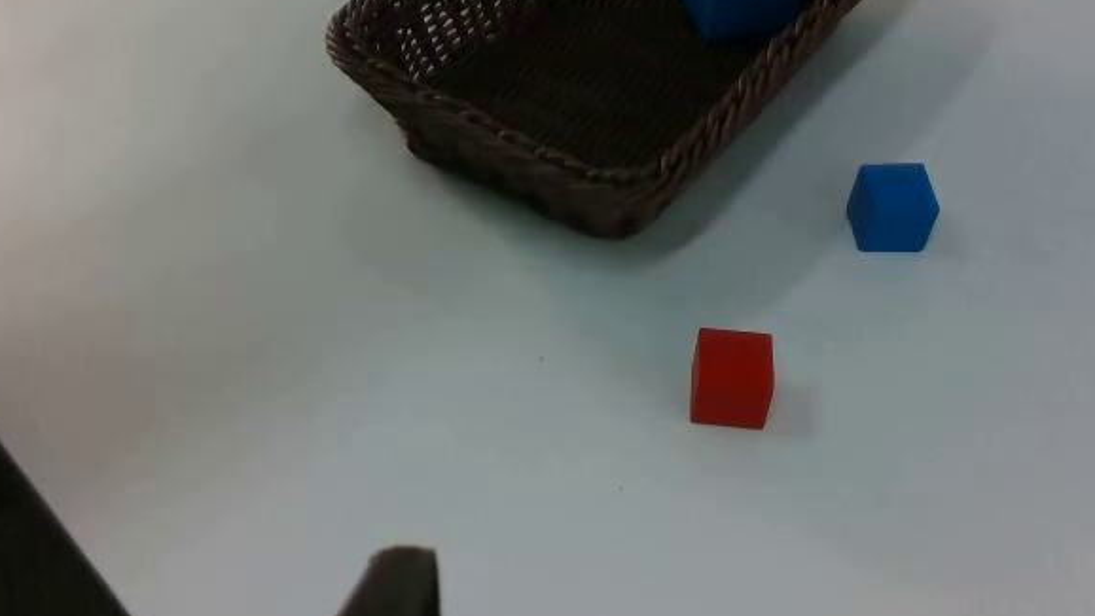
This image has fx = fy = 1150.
how wide the small blue block at column 891, row 209 is?
Answer:
4.1 cm
Please tell me the depth of the basket at column 533, row 52 as seen from the camera.
Answer:
61.6 cm
